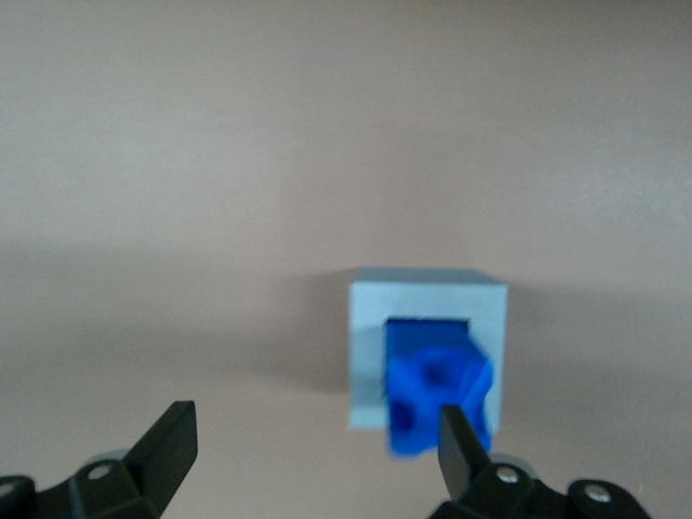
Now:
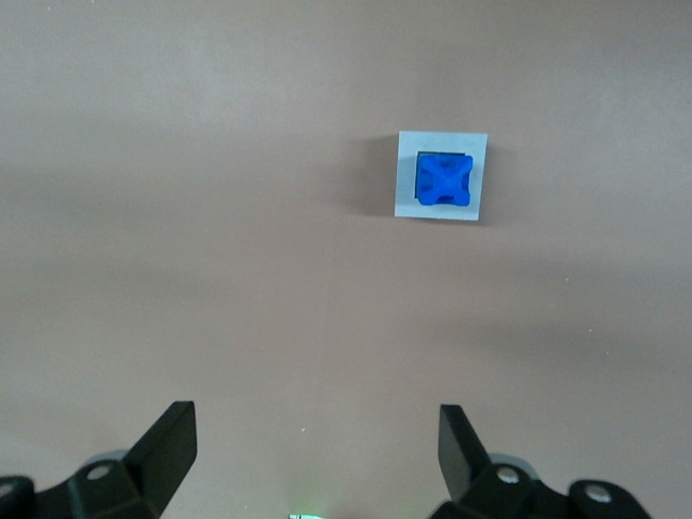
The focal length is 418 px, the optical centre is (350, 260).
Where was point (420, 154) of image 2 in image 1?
[389, 323]
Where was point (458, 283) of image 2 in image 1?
hidden
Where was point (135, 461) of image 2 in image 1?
on the gripper
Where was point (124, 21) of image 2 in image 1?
out of view
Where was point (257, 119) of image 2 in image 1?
[139, 245]
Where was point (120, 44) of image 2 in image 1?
out of view
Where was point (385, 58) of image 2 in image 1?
[333, 154]
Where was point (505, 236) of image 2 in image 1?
[535, 420]
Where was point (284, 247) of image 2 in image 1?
hidden
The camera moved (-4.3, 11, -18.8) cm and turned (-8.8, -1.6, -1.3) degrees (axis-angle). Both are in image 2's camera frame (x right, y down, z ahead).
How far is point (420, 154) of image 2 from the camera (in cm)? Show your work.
Same point in image 1: (389, 323)
Lens distortion: small
With the camera's turn undone = (389, 323) rotated by (8.8, 1.6, 1.3) degrees = (400, 259)
Disparity in y = 259 − 154 = 105 px
Pixels from centre = 259 − 260 = -1 px
Depth = (focal length × move down − pixels from centre × move ahead) ÷ disparity = (418 × 11 − (-1) × (-18.8)) ÷ 105 = (4598 − 18.8) ÷ 105 = 4579.2 ÷ 105 = 43.6 cm
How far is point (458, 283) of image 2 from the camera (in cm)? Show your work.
Same point in image 1: hidden, so can't triangulate
Depth by eye ≈ 54.8 cm
